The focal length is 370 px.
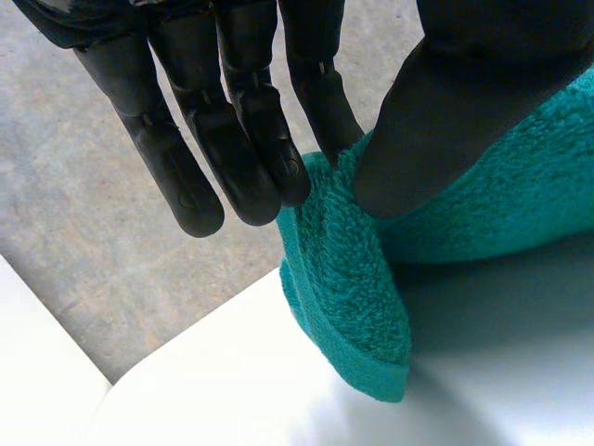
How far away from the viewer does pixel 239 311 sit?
0.52m

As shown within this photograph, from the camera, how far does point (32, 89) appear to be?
0.52 meters

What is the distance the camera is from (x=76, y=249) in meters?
0.56

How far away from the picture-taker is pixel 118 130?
0.55 metres

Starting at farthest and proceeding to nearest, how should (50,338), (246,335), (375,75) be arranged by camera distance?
(375,75), (50,338), (246,335)

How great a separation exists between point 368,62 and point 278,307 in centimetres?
43.4

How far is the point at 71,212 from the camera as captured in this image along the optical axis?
0.55 m

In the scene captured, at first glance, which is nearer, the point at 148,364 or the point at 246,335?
the point at 246,335

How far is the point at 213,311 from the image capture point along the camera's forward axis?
600 millimetres

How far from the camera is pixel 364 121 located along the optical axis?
622 millimetres

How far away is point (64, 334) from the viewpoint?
54.7 cm

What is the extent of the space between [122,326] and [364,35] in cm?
62.3

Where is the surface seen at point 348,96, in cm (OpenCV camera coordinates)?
(8.5, -21.9, 61.2)

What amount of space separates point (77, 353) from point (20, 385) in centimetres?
12.9

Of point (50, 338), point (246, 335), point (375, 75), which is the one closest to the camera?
point (246, 335)

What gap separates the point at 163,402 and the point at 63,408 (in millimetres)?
169

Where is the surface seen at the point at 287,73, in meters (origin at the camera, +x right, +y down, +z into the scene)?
(-0.017, -0.247, 0.590)

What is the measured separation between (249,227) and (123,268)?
0.685 ft

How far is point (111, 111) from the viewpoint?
54.8cm

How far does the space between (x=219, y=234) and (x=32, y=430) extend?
333 millimetres

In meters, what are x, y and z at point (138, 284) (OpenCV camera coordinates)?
(-0.256, 0.094, 0.583)

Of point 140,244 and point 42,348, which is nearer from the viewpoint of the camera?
point 42,348

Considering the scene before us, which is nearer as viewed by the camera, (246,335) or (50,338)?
(246,335)
